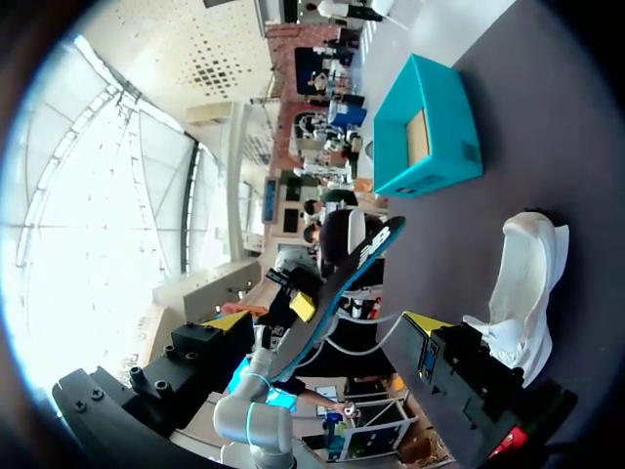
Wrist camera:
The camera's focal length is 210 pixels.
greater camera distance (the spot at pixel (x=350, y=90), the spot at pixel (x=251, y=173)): The spot at pixel (x=251, y=173).
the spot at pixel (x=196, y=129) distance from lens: 5.75 metres.
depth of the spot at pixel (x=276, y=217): 7.25 metres.
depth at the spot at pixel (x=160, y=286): 4.65 metres.
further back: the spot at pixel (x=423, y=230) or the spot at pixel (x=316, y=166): The spot at pixel (x=316, y=166).
